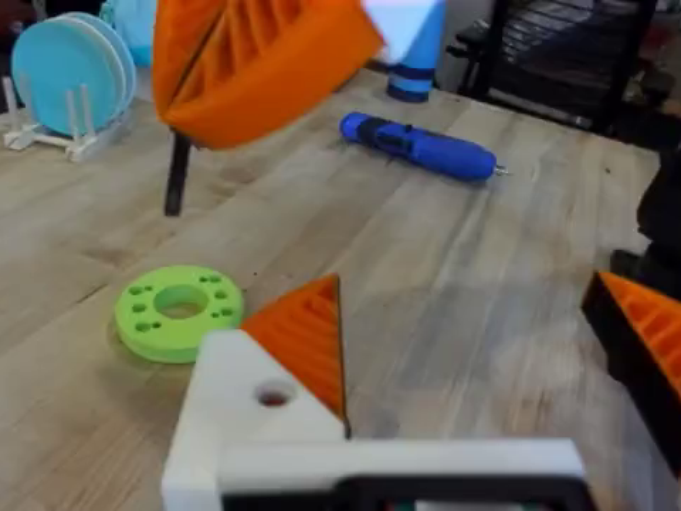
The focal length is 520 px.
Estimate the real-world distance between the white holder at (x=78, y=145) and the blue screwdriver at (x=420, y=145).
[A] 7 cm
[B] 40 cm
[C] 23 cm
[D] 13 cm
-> B
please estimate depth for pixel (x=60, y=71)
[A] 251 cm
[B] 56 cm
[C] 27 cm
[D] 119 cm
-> B
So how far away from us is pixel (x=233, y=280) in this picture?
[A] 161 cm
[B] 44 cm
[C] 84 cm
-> B
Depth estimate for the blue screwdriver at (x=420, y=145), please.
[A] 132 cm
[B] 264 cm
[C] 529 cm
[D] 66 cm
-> D
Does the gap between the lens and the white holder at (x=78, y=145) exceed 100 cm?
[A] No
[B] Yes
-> A
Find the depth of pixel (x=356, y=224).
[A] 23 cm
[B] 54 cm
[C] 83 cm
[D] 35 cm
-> B
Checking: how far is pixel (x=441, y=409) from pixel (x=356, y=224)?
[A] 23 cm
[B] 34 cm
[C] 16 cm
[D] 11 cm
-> A
